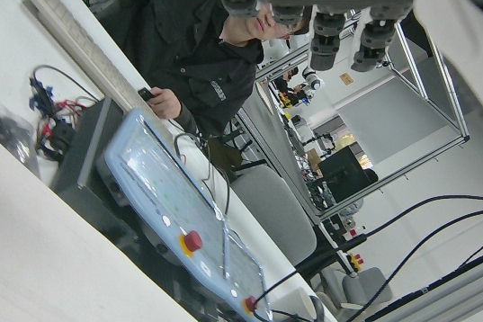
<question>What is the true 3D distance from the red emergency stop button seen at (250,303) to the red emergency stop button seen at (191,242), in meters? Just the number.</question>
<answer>0.331</answer>
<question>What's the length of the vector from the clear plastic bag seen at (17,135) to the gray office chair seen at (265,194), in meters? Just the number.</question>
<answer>0.994</answer>
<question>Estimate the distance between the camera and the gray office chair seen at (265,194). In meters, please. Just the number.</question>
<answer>1.451</answer>
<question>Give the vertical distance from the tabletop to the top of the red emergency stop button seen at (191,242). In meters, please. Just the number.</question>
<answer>0.042</answer>
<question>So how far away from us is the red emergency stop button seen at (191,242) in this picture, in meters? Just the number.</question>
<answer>0.598</answer>
